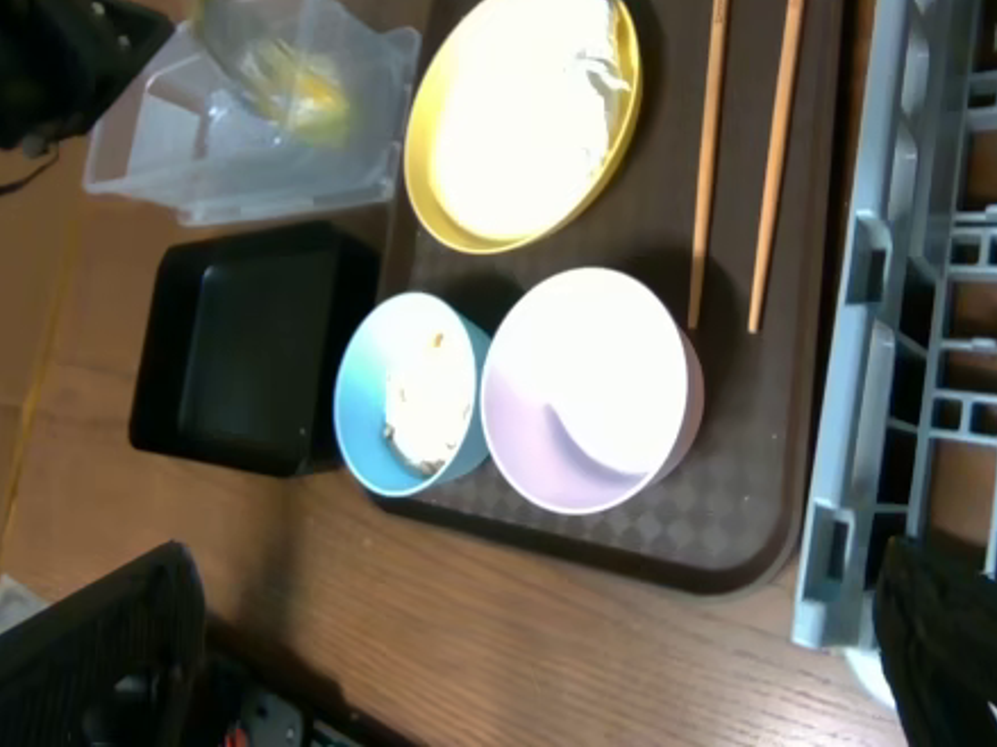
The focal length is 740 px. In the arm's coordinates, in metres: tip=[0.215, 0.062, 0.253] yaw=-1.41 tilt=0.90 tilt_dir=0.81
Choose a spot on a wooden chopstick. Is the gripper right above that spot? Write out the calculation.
Wooden chopstick: at (786, 91)
Where the gripper would land: (922, 550)
Gap right in the picture ~ -0.035 m
Gap up in the picture ~ 0.217 m
Picture right, in the arm's axes = (cos(yaw), sin(yaw)) = (cos(-1.41), sin(-1.41)) = (0.160, -0.987)
Picture up, in the arm's axes = (-sin(yaw), cos(yaw)) = (0.987, 0.160)
Move = gap right * picture right + gap up * picture up = -0.035 * (0.160, -0.987) + 0.217 * (0.987, 0.160) = (0.209, 0.069) m
Target = tip + move = (0.215, 0.062) + (0.209, 0.069) = (0.424, 0.131) m
Distance to move = sqrt(0.209**2 + 0.069**2) = 0.220 m
Lined up (within 0.02 m)? 0.220 >= 0.02, so no
